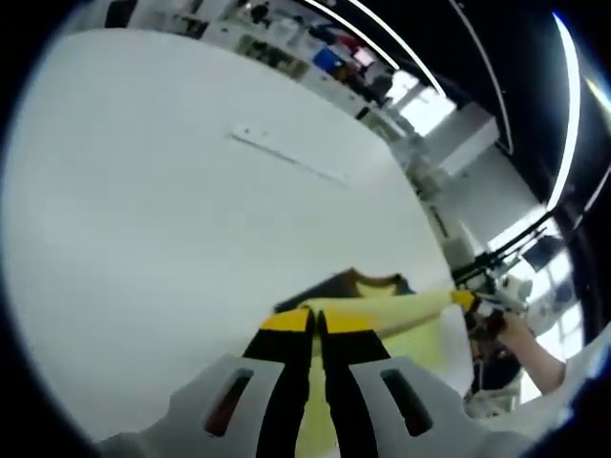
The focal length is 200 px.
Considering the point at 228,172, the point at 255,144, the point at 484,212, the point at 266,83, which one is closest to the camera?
the point at 228,172

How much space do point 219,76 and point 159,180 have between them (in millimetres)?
379

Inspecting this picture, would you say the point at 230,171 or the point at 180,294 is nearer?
the point at 180,294

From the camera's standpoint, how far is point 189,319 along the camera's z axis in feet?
0.417

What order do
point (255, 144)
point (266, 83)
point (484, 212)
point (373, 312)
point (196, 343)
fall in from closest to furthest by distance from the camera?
point (196, 343), point (373, 312), point (255, 144), point (266, 83), point (484, 212)

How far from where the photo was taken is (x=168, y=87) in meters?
0.239

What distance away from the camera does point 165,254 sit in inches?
5.55

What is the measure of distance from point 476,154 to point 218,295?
4.854 metres

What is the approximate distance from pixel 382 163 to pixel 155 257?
0.733m

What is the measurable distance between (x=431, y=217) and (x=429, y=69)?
4230 millimetres

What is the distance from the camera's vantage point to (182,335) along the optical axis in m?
0.116

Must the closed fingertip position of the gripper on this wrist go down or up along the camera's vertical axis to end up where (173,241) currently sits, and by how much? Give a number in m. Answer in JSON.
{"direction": "up", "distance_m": 0.034}

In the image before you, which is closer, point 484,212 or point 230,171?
point 230,171

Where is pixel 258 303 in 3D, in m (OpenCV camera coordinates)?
(-0.052, 0.074, 0.173)

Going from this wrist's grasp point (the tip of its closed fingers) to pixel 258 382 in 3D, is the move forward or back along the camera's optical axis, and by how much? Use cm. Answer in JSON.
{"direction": "back", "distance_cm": 7.5}

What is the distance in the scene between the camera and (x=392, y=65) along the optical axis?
5655 millimetres

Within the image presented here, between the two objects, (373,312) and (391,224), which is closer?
(373,312)

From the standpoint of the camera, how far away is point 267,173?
0.929 ft

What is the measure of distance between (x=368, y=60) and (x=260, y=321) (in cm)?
545.0

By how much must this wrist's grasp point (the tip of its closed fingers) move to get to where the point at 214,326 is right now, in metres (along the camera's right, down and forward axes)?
(-0.079, 0.034, 0.013)

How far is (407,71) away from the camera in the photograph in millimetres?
5496

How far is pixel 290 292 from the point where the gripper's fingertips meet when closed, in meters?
0.083

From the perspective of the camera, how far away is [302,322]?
92mm

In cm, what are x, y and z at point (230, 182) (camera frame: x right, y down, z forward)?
(-10.2, -5.0, 23.0)

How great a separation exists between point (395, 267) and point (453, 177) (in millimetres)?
5179

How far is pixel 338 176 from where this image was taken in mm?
410

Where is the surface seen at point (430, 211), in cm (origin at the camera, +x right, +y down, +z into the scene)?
(279.6, -30.4, 433.6)
